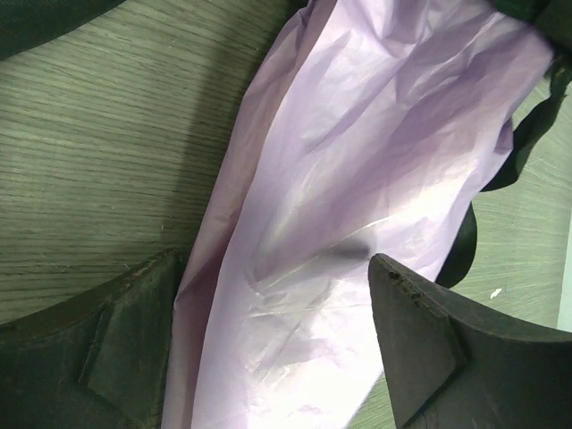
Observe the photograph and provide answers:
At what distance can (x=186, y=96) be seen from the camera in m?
0.15

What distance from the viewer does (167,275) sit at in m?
0.13

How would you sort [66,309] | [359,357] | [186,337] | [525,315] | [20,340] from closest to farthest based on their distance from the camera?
[20,340]
[66,309]
[186,337]
[359,357]
[525,315]

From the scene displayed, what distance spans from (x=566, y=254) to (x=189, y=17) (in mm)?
650

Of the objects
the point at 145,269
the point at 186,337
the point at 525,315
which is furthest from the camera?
the point at 525,315

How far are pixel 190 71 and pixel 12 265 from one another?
92mm

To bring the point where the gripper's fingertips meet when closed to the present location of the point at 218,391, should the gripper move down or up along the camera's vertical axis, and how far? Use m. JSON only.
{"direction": "down", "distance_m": 0.045}

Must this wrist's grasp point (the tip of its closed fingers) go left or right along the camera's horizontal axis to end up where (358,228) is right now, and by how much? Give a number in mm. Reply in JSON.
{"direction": "right", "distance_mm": 32}

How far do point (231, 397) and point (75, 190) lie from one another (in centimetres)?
9.1

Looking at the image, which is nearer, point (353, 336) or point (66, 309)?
point (66, 309)

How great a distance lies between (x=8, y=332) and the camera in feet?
0.23

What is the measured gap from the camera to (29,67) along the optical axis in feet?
0.37

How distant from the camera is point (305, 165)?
0.14 metres

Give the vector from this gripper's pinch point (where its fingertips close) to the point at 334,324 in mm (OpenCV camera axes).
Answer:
(24, 25, 3)

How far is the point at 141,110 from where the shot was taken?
13.8 centimetres

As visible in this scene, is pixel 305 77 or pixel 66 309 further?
pixel 305 77

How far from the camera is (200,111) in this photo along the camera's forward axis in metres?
0.15

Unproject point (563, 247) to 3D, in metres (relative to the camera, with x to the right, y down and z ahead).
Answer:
(0.409, 0.048, 0.571)

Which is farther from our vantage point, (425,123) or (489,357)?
(425,123)

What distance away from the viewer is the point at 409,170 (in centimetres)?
14.5

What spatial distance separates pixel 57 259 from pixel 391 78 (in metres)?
0.14

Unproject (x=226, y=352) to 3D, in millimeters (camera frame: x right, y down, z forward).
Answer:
(-21, 50, 138)

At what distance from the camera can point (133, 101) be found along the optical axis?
0.444 feet

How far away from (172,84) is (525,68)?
5.24 inches

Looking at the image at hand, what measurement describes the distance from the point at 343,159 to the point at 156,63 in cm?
7.8

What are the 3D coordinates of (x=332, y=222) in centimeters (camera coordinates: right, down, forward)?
(1.7, 0.3, 14.4)

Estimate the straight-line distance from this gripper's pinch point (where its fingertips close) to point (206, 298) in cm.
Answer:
2.8
